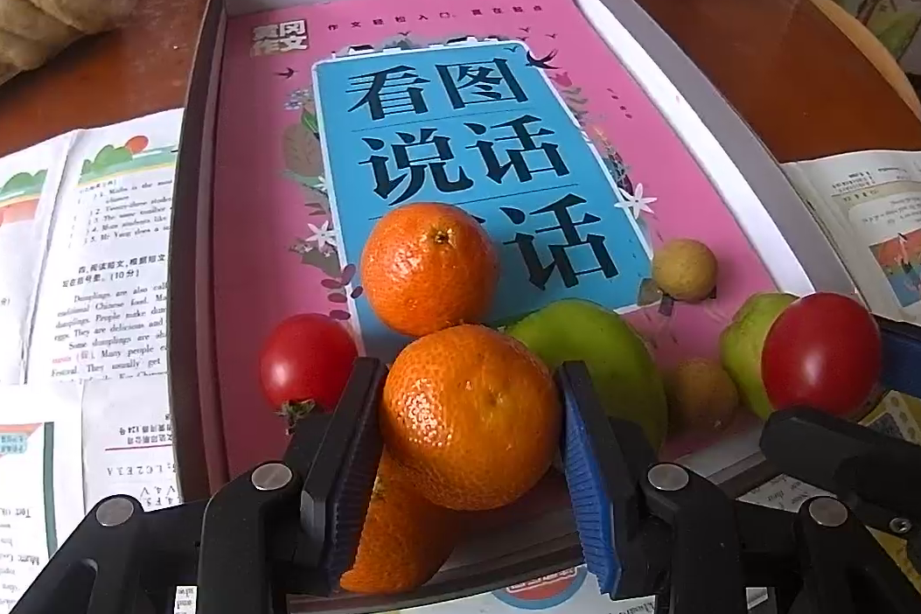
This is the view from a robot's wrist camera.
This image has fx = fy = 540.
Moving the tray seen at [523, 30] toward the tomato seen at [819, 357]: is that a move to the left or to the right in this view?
right
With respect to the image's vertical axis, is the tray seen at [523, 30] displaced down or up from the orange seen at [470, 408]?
up
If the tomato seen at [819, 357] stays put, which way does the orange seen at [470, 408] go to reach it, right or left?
right
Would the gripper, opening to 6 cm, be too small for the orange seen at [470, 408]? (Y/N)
N
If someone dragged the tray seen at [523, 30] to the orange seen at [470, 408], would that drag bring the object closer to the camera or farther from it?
closer
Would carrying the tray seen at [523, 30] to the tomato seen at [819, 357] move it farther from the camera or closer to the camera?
closer
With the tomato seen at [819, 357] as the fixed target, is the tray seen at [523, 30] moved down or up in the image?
down
